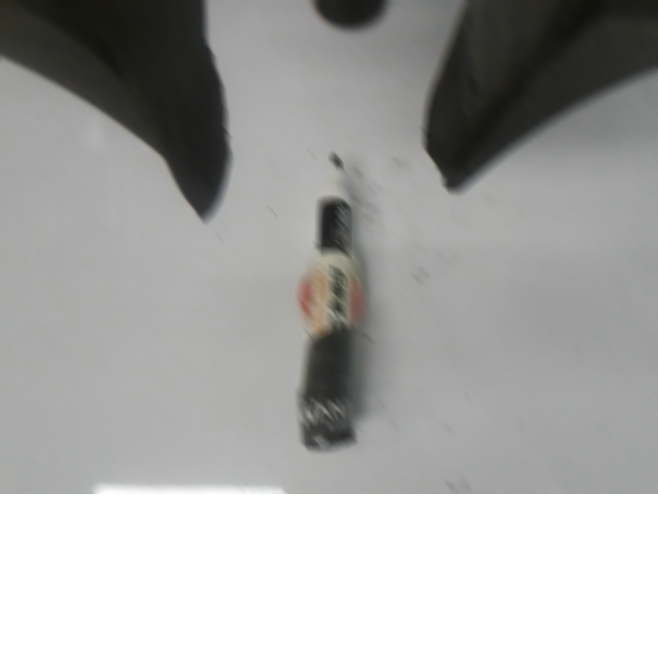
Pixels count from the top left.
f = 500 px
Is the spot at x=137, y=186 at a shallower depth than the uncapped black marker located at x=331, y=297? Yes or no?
No
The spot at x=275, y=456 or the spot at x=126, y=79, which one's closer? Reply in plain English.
The spot at x=126, y=79, I think.
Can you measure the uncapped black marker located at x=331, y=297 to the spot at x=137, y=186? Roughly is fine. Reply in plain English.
Roughly 13 cm.
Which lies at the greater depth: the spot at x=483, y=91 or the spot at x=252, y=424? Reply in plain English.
That would be the spot at x=252, y=424.
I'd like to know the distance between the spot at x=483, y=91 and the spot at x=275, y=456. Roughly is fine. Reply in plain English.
17 cm or so.
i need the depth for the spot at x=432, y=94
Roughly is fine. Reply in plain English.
Roughly 12 cm.
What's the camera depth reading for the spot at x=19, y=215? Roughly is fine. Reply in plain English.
Looks like 26 cm.
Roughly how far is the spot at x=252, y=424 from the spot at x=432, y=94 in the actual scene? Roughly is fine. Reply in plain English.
About 16 cm.
